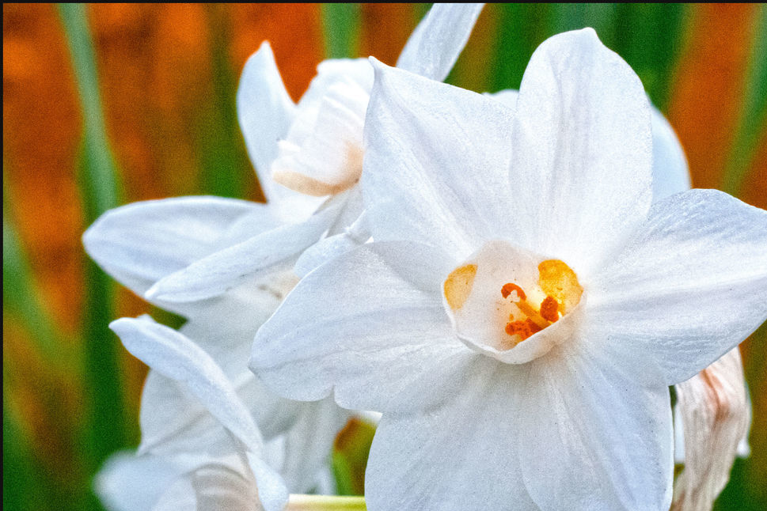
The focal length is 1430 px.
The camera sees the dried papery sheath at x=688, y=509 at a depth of 0.105 metres.
